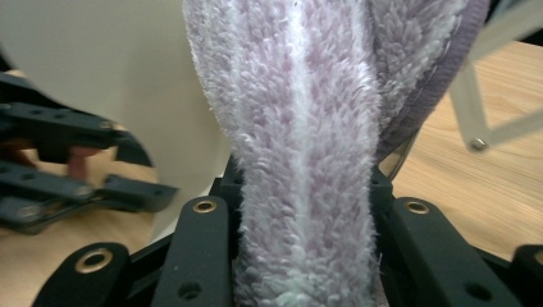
Prompt: What distance separates the spot at pixel x=507, y=215 from the camera?
Response: The distance from the camera to the spot at pixel x=507, y=215 is 196 mm.

Prompt: Quick one: the spot at pixel x=325, y=233 or the spot at pixel x=437, y=175, which is farther out from the camera?
Response: Of the two, the spot at pixel x=437, y=175 and the spot at pixel x=325, y=233, the farther is the spot at pixel x=437, y=175.

Prompt: What distance separates the spot at pixel x=316, y=204 from the camera?
Response: The distance from the camera to the spot at pixel x=316, y=204 is 66 mm.

Prompt: From the camera, how far is the spot at pixel x=325, y=33?
Response: As far as I can tell, the spot at pixel x=325, y=33 is 68 mm from the camera.

Prompt: Estimate how far from the lens the spot at pixel x=199, y=230 is.
Response: The spot at pixel x=199, y=230 lies at roughly 63 mm from the camera.

Prompt: Depth to the spot at pixel x=332, y=51, please.
Response: From the viewpoint of this photo, the spot at pixel x=332, y=51 is 69 mm away.

